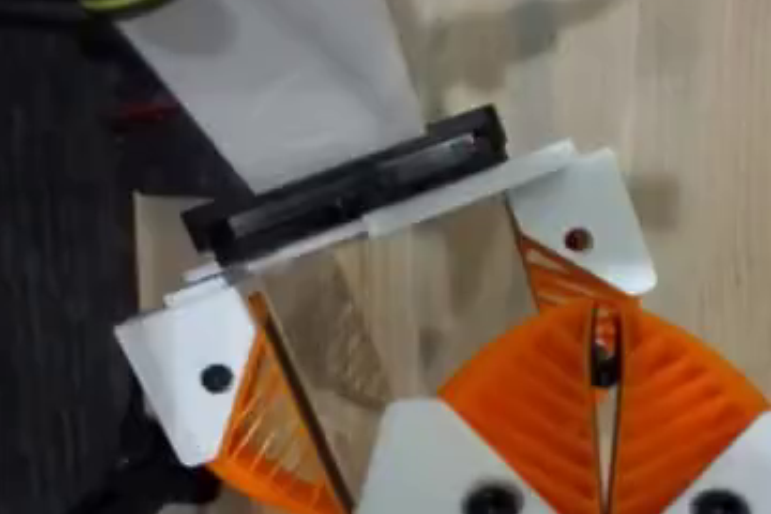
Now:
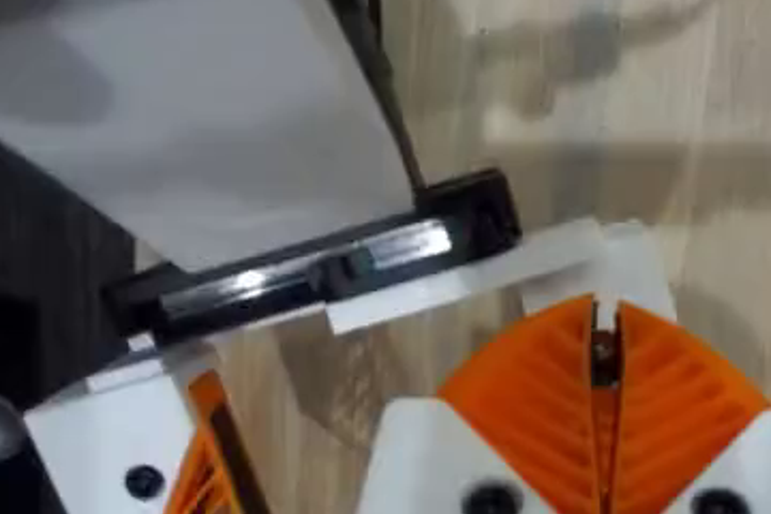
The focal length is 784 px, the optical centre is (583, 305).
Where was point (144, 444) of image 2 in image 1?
[216, 346]
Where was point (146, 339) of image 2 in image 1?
[211, 260]
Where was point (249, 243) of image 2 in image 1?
[304, 164]
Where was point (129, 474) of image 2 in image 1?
[204, 373]
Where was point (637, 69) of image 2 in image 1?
[573, 45]
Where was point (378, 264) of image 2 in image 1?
[401, 179]
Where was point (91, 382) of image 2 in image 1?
[167, 298]
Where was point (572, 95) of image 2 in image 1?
[520, 71]
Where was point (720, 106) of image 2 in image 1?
[647, 71]
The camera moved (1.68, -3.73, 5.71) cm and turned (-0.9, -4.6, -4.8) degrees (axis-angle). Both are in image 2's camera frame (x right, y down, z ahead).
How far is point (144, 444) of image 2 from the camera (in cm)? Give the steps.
In image 1: (216, 346)
Lens distortion: small
Corrected for the turn = (216, 346) rotated by (0.9, 4.6, 4.8) degrees = (289, 305)
Shift in x = 289 - 144 = 145 px
Pixels from centre = 289 - 583 = -294 px
Depth = (focal length · move right - pixels from centre · move ahead) / shift = (784 · 1.68 - (-294) · 5.71) / 145 = (1317.12 - (-1678.74)) / 145 = 2995.86 / 145 = 20.7 cm
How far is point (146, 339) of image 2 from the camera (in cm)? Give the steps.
In image 1: (211, 260)
Lens distortion: small
Corrected for the turn = (211, 260) rotated by (0.9, 4.6, 4.8) degrees = (290, 222)
Shift in x = 290 - 146 = 144 px
Pixels from centre = 290 - 583 = -293 px
Depth = (focal length · move right - pixels from centre · move ahead) / shift = (784 · 1.68 - (-293) · 5.71) / 144 = (1317.12 - (-1673.03)) / 144 = 2990.15 / 144 = 20.8 cm
